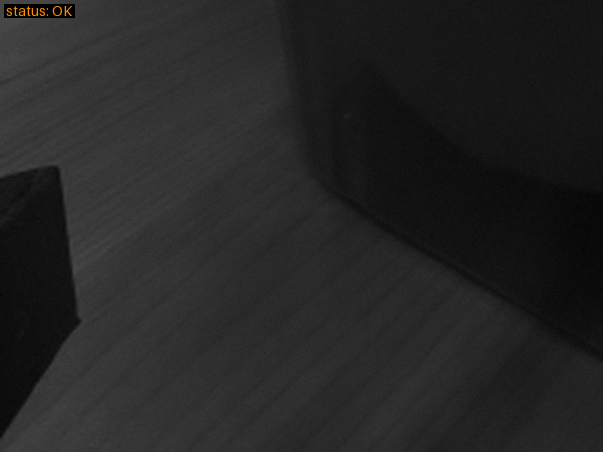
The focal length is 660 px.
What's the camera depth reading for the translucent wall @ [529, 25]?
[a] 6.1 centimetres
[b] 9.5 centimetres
b
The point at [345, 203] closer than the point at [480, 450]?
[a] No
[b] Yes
a
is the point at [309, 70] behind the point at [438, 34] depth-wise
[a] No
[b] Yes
b
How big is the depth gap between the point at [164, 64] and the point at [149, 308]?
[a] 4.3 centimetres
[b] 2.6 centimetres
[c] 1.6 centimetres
a
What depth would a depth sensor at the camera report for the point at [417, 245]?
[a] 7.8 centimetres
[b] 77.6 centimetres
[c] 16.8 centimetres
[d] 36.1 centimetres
c
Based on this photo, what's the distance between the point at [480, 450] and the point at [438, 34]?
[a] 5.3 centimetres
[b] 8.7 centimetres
b
